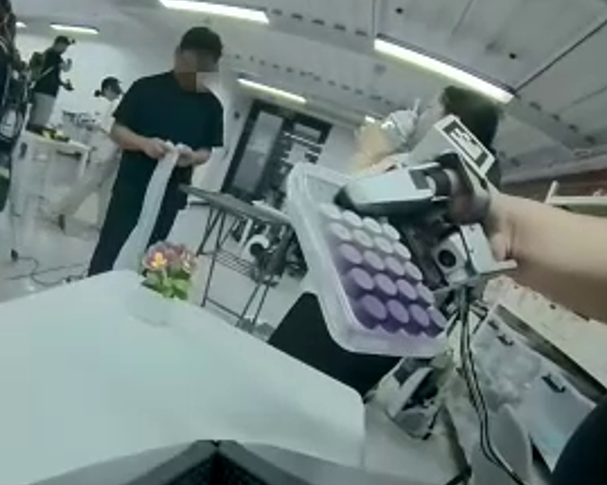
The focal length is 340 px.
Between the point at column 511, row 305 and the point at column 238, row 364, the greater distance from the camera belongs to the point at column 511, row 305.
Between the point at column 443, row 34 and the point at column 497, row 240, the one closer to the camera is the point at column 497, row 240.
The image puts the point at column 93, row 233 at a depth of 114.6 in.
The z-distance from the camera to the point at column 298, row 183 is 10.0 in.
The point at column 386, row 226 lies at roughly 10.1 in from the camera.
